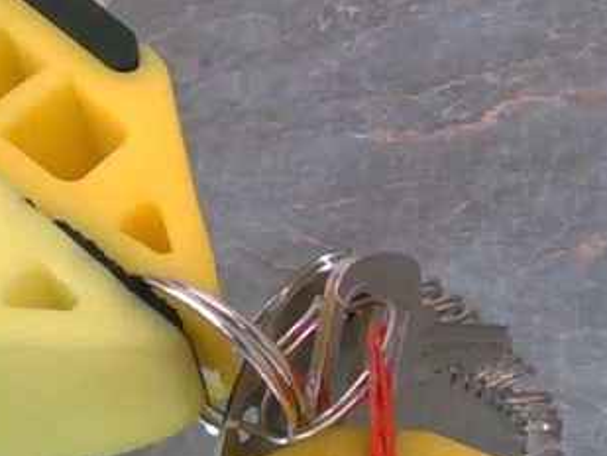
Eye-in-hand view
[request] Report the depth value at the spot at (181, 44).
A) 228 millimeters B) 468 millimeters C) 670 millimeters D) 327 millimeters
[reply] C)
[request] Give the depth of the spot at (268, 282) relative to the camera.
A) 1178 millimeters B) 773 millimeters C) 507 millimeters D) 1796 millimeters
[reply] C)
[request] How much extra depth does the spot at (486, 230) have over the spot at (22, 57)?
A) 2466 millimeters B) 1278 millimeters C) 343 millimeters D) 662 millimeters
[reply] C)
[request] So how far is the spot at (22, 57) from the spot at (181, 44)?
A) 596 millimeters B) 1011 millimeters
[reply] A)
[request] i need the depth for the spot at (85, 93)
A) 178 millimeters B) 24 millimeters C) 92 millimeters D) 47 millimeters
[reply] C)
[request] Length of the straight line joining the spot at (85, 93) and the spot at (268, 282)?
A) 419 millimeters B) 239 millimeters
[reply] A)
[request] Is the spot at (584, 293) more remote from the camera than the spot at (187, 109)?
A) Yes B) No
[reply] B)
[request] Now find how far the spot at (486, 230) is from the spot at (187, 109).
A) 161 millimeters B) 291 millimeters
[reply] B)
